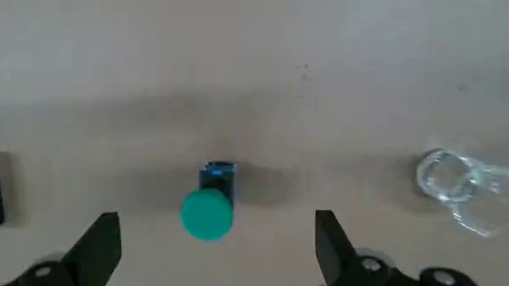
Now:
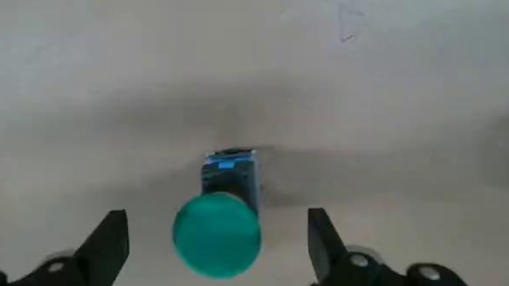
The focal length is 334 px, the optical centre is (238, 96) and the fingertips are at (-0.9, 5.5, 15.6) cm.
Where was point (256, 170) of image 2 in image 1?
[235, 178]
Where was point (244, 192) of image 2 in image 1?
[227, 191]
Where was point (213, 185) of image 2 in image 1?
[207, 184]
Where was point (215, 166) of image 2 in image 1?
[209, 172]
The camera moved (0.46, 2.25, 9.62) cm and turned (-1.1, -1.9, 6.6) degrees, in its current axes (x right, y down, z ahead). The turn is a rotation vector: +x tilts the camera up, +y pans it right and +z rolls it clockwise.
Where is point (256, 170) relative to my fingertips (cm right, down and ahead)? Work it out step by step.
Match in image 1: (235, 178)
Lens distortion: small
With the camera's turn undone = (235, 178) rotated by (1.1, 1.9, -6.6) degrees = (255, 170)
Shift in x = 255 - 256 = -1 px, too small to triangulate
Depth by eye ≈ 20.1 cm
Right of the camera = (x - centre x) * depth / focal length = (256 - 238) * 20.1 / 334 = 1.1 cm
Down from the camera = (y - centre y) * depth / focal length = (170 - 96) * 20.1 / 334 = 4.5 cm
Offset = (right, down, depth) - fingertips = (1.1, 4.5, 20.1) - (-0.9, 5.5, 15.6) = (2.0, -1.0, 4.5) cm
Would the fingertips close on that exact spot? no
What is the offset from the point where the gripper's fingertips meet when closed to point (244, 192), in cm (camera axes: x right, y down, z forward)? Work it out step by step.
Match in image 1: (227, 191)
Lens distortion: small
With the camera's turn undone = (227, 191) rotated by (1.1, 1.9, -6.6) degrees = (249, 184)
Shift in y = 184 - 192 = -8 px, too small to triangulate
Depth by eye ≈ 15.8 cm
Right of the camera = (x - centre x) * depth / focal length = (244 - 238) * 15.8 / 334 = 0.3 cm
Down from the camera = (y - centre y) * depth / focal length = (192 - 96) * 15.8 / 334 = 4.5 cm
Offset = (right, down, depth) - fingertips = (0.3, 4.5, 15.8) - (-0.9, 5.5, 15.6) = (1.2, -1.0, 0.2) cm
Would the fingertips close on that exact spot? yes
